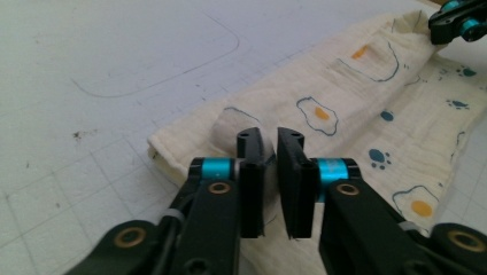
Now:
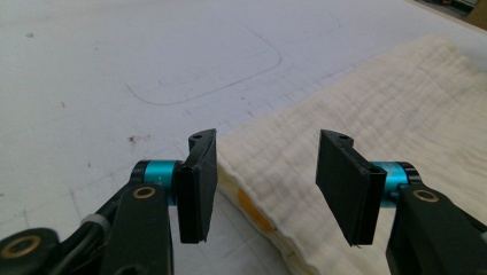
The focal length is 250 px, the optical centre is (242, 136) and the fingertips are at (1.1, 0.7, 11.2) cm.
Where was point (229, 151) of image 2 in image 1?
[174, 142]
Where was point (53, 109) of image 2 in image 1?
out of view
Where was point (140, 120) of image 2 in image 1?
[87, 115]
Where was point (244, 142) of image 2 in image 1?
[189, 132]
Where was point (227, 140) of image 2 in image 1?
[172, 130]
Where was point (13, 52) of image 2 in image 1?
out of view
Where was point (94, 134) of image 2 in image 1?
[34, 133]
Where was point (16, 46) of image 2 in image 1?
out of view
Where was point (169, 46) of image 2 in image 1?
[120, 36]
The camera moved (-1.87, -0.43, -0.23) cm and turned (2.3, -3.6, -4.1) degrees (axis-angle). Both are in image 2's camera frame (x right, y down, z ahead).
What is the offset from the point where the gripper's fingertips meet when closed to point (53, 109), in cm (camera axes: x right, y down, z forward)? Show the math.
Match in image 1: out of view, so can't triangulate
Depth ≈ 16.1 cm
Right of the camera ≈ -12.4 cm
Down from the camera ≈ -1.8 cm
Offset = (right, down, depth) - fingertips = (-12.4, -1.8, 16.1) - (1.1, 0.7, 11.2) = (-13.5, -2.5, 4.9) cm
Between the fingers? no
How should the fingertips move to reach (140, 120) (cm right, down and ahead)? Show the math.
Match in image 1: (87, 115)
Lens distortion: small
With the camera's turn undone = (87, 115) rotated by (-2.3, 3.6, 4.1) degrees = (110, 116)
Parallax in x = 110 - 140 = -30 px
Pixels from centre = 110 - 242 = -132 px
Depth = (focal length × move right - pixels from centre × move ahead) / parallax = (250 × (-1.87) - (-132) × (-0.23)) / (-30) = (-467.5 - 30.36) / (-30) = -497.86 / (-30) = 16.6 cm
Right of the camera = (x - centre x) × depth / focal length = (140 - 242) × 16.6 / 250 = -6.8 cm
Down from the camera = (y - centre y) × depth / focal length = (120 - 136) × 16.6 / 250 = -1.1 cm
Offset = (right, down, depth) - fingertips = (-6.8, -1.1, 16.6) - (1.1, 0.7, 11.2) = (-7.9, -1.8, 5.4) cm
Between the fingers? no
